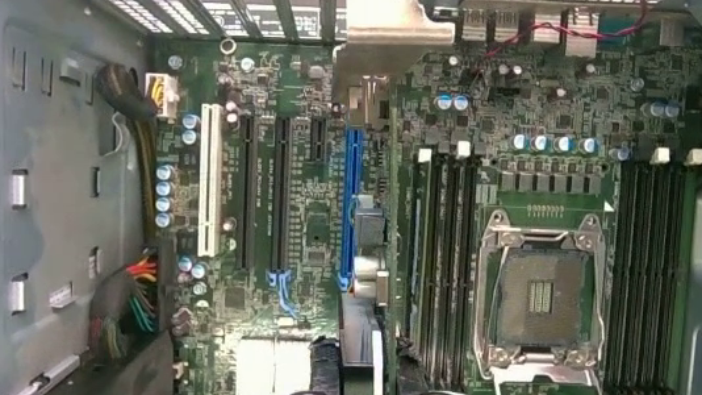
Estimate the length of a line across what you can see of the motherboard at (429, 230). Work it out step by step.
True size ≈ 31.5 cm
Edges: (157, 220), (689, 240)
Size in the image = sqrt((689 - 157)^2 + (240 - 220)^2) = 532 px
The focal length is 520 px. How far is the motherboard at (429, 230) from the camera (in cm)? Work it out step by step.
Depth = focal length * true size / size in the image = 520 * 31.5 / 532 = 30.8 cm
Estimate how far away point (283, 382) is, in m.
0.308
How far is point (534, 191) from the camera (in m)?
0.306
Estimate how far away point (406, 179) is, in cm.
30.5
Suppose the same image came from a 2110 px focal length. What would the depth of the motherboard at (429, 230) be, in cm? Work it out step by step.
Depth = focal length * true size / size in the image = 2110 * 31.5 / 532 = 124.9 cm
